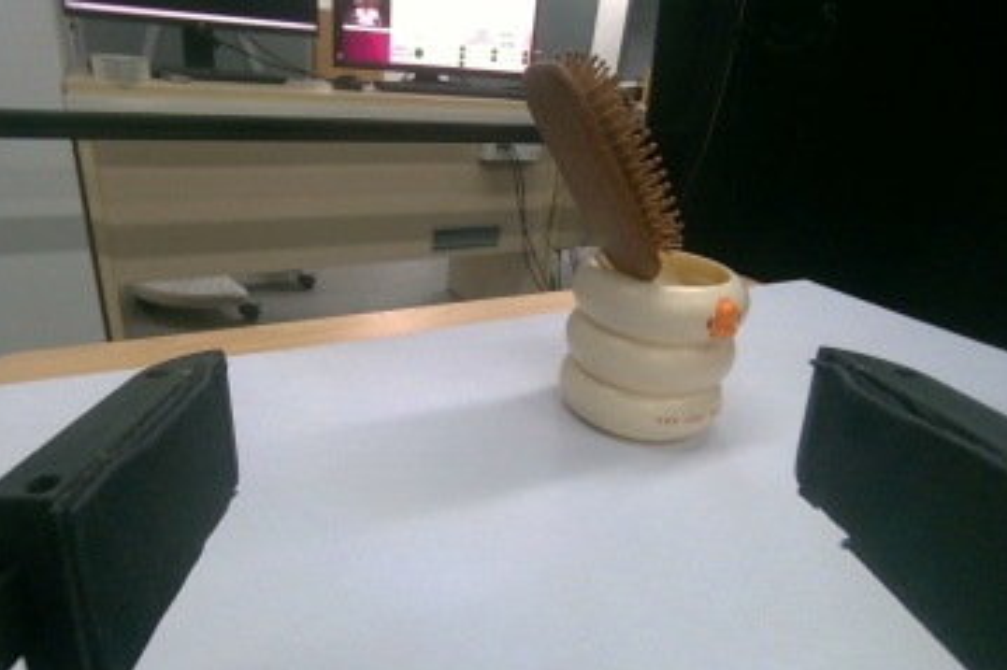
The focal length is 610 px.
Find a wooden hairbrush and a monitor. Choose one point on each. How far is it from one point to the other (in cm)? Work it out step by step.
Wooden hairbrush: pixel (604, 149), depth ≈ 28.9 cm
Monitor: pixel (430, 37), depth ≈ 175.5 cm
Offset in the image plane ≈ 78.7 cm
Depth offset = 175.5 − 28.9 = 146.6 cm
Distance = √(offset in the image plane² + depth offset²) = √(78.7² + 146.6²) = 166.4 cm
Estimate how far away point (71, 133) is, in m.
0.948
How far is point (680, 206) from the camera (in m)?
1.514
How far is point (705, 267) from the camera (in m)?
0.378
